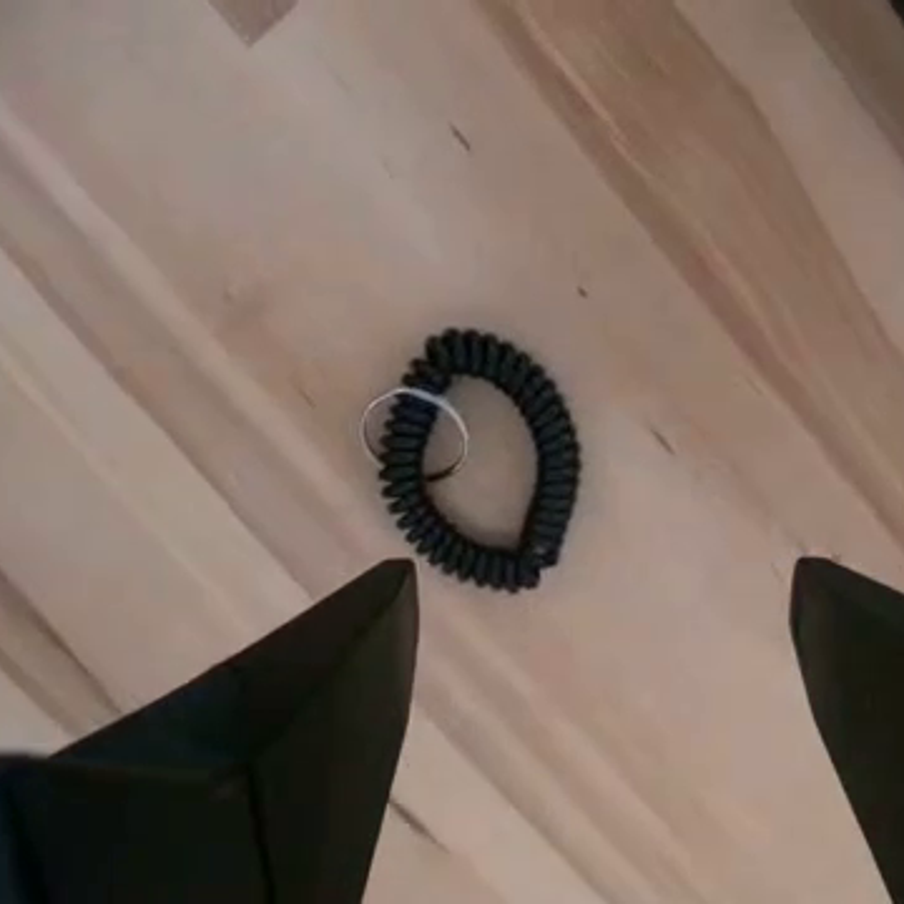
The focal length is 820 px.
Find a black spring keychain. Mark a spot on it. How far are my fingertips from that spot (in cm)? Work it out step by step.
Where the fingertips would meet: pixel (612, 601), depth ~ 11.0 cm
Black spring keychain: pixel (465, 352), depth ~ 17.6 cm
Ahead = object depth - fingertip depth = 17.6 - 11.0 = 6.6 cm
Right of the fingertips ~ -2.6 cm
Down from the fingertips ~ -4.2 cm
Distance = sqrt(ahead**2 + right**2 + down**2) = sqrt(6.6**2 + (-2.6)**2 + (-4.2)**2) = 8.2 cm
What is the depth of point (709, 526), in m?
0.190
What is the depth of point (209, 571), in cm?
19.1
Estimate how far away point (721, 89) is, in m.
0.171
